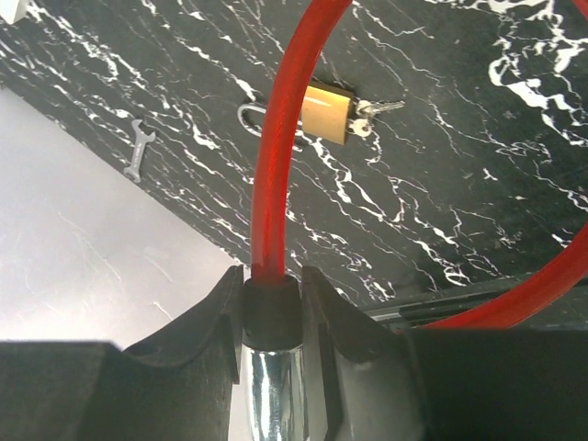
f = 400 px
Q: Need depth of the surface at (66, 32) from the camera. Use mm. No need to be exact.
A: roughly 472 mm
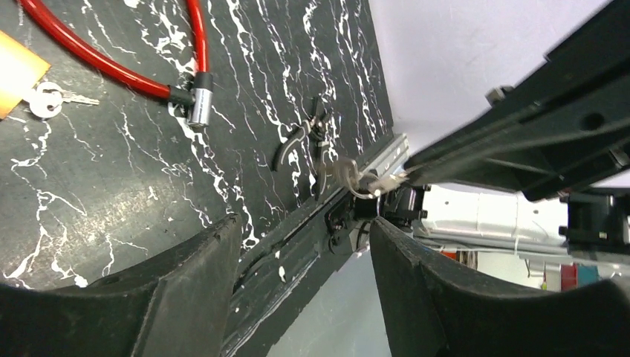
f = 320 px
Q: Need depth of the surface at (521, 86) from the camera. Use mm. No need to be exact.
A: roughly 157 mm
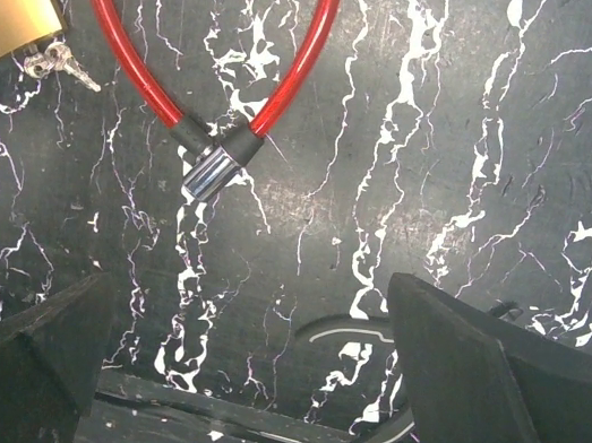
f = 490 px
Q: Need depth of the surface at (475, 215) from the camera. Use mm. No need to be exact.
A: roughly 350 mm
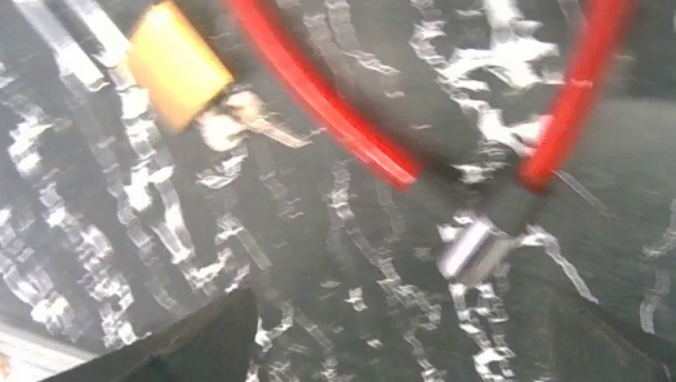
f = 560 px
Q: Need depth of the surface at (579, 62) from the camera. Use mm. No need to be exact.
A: roughly 184 mm
